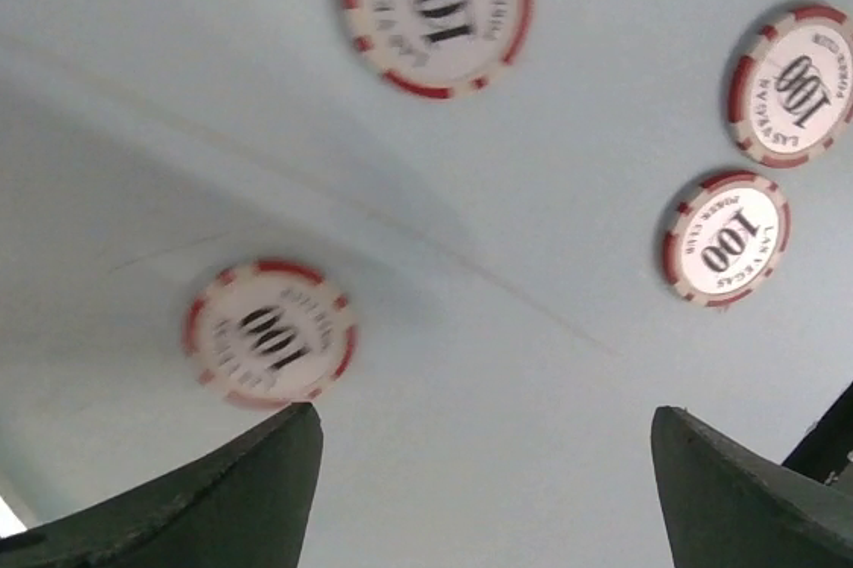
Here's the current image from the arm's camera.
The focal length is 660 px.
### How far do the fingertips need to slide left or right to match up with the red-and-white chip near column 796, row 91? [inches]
right 3.2

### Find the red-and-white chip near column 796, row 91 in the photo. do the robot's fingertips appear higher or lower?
lower

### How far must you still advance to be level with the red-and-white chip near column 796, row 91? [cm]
7.6

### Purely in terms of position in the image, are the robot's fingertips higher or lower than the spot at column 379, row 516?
higher

